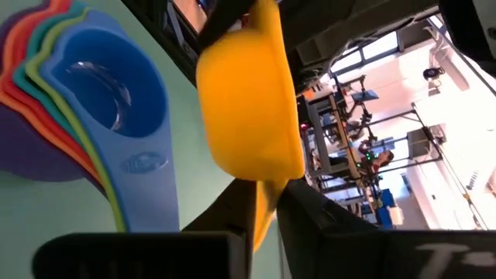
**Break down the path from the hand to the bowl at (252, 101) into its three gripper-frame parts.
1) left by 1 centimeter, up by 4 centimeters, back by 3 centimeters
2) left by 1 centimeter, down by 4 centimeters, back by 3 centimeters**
1

